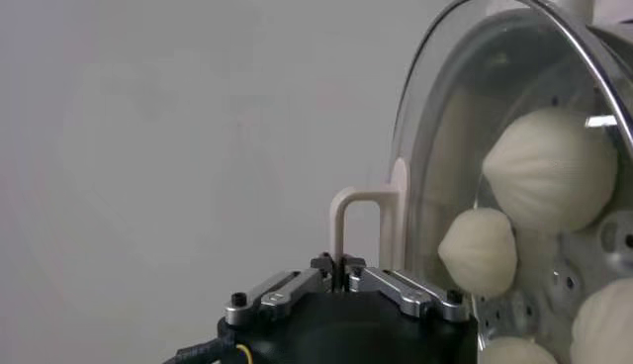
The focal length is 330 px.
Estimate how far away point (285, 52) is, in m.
0.521
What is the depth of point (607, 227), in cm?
17.8
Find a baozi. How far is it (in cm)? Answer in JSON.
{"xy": [478, 249], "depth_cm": 26.1}
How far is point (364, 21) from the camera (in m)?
0.514
